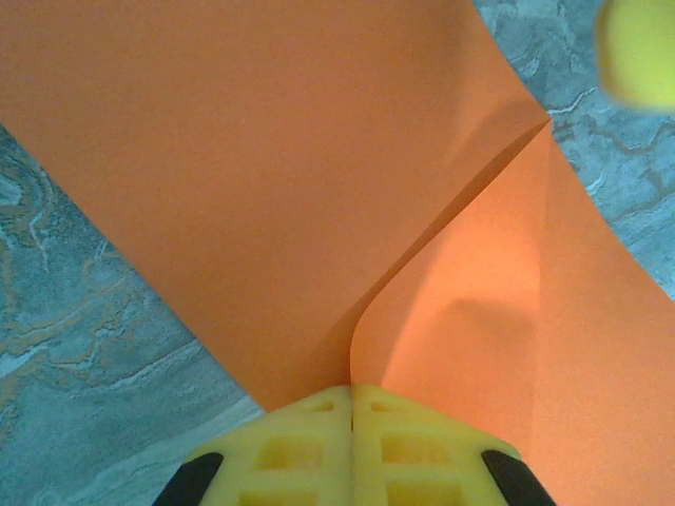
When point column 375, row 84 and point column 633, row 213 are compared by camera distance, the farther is point column 633, row 213.
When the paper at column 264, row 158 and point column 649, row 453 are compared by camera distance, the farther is point column 649, row 453.
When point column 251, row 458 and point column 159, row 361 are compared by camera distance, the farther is point column 159, row 361.
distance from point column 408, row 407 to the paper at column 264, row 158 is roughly 5.8 cm
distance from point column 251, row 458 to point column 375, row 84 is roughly 7.9 cm
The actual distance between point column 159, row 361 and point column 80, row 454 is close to 2.3 cm.
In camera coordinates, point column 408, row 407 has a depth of 7.8 cm.
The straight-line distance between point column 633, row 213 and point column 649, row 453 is 6.9 cm.
